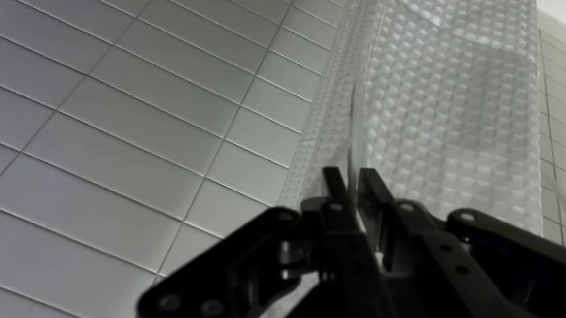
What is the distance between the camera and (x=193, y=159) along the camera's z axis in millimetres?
553

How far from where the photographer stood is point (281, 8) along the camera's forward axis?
0.768 meters

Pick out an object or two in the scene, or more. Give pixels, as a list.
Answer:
- white waffle-textured shower curtain [447, 102]

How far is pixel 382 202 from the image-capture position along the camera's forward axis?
136 mm

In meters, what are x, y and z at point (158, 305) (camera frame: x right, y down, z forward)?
(-0.028, 0.033, 0.083)

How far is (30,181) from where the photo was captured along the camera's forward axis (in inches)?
18.22

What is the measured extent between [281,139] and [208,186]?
0.157m

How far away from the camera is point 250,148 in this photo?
0.597 m

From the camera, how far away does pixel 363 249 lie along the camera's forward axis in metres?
0.097

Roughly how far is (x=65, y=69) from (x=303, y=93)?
1.289 feet

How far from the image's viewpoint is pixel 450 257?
9.3cm

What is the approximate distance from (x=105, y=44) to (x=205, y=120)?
0.664 ft

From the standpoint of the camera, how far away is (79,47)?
0.566 metres

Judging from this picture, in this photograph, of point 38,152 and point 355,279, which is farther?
point 38,152

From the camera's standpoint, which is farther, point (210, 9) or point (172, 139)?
point (210, 9)

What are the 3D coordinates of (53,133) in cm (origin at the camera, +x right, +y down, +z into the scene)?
(-31.5, -3.5, 49.7)

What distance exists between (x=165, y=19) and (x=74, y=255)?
42.2 centimetres

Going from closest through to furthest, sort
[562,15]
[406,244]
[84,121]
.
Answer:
[406,244] < [84,121] < [562,15]
